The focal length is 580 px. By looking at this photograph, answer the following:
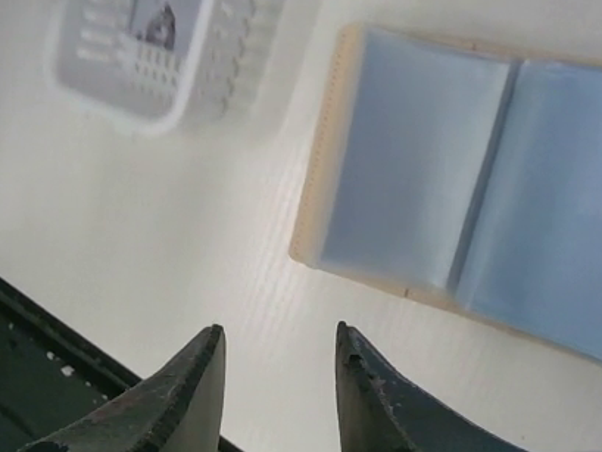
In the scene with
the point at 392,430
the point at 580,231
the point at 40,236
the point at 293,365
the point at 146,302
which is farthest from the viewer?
the point at 40,236

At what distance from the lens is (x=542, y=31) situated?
0.713 feet

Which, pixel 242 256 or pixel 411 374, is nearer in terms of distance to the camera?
pixel 411 374

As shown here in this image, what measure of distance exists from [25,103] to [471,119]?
0.947ft

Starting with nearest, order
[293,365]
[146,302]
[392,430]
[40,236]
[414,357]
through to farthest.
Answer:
[392,430]
[414,357]
[293,365]
[146,302]
[40,236]

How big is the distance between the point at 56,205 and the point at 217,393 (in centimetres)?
27.8

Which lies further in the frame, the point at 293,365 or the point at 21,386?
the point at 21,386

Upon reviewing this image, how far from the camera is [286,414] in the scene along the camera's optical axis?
27.7cm

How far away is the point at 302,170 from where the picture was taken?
27.1 cm

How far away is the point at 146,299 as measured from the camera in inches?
12.74

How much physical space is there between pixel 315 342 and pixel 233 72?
5.43 inches

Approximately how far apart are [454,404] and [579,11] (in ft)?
0.515

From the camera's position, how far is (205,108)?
0.285 metres

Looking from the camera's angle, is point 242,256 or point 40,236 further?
point 40,236

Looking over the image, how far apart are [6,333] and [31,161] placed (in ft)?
0.396

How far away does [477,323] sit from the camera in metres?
0.231

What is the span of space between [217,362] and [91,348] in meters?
0.258

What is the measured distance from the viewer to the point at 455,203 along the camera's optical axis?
23.0cm

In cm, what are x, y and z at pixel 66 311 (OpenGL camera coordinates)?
(-14.8, -5.4, -36.0)

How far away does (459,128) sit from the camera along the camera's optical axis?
8.98 inches

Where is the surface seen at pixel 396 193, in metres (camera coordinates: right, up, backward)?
(0.039, 0.013, -0.239)

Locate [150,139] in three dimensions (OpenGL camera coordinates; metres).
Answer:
(-0.083, 0.047, -0.319)

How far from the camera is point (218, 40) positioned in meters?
0.277
